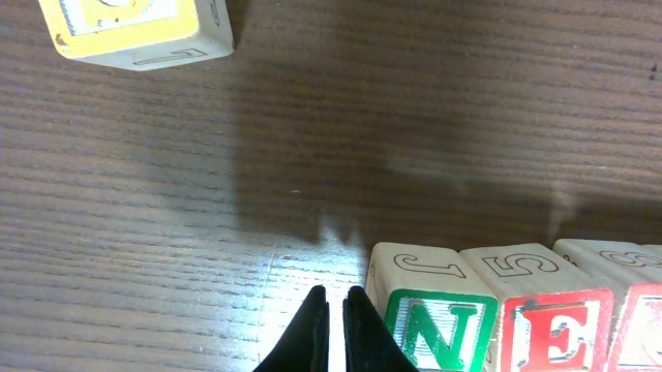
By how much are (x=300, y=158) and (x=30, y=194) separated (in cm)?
8.7

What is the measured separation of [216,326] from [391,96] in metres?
0.099

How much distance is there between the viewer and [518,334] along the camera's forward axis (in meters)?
0.089

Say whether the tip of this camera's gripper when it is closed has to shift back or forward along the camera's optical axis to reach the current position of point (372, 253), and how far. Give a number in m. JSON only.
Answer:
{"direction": "forward", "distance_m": 0.017}

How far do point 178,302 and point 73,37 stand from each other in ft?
0.283

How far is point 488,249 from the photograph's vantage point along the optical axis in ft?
0.370

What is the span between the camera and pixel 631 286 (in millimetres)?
88

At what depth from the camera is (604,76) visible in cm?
10.3

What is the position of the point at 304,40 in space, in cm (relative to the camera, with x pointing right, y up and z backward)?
(-0.8, 4.3, -9.8)

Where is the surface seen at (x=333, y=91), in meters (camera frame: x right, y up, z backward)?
(0.000, 0.029, -0.102)

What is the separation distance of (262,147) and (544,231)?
0.100 meters

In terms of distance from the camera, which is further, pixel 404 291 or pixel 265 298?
pixel 265 298

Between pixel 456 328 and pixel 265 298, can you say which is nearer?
pixel 456 328

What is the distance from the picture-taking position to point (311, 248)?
11.4 cm

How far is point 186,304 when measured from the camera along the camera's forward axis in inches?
4.62

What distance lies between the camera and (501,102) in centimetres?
10.4

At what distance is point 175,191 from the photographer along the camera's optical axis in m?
0.107

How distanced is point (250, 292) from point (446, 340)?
66 mm

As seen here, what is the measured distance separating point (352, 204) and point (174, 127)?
6.0cm

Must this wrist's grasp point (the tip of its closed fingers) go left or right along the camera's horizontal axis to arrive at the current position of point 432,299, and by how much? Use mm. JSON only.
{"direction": "right", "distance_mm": 26}

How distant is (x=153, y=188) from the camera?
0.107 meters

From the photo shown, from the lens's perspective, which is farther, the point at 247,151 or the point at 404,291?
the point at 247,151

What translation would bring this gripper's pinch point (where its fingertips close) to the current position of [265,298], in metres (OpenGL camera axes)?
(-0.023, -0.006, -0.022)

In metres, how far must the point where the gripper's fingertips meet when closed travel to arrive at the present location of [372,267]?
0.021

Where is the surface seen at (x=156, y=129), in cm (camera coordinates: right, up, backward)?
(-5.4, 1.7, -10.3)
